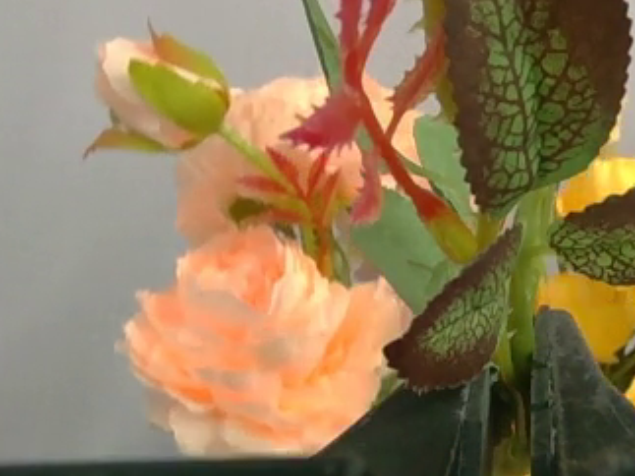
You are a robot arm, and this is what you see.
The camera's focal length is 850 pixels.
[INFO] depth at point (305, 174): 24 cm
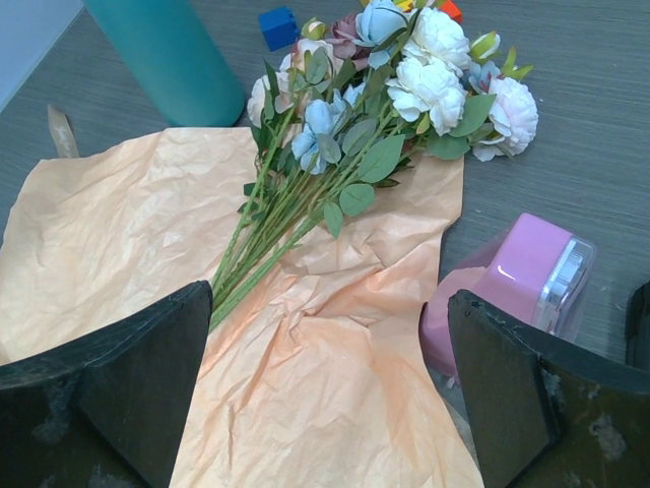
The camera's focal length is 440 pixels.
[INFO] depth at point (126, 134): 57 cm
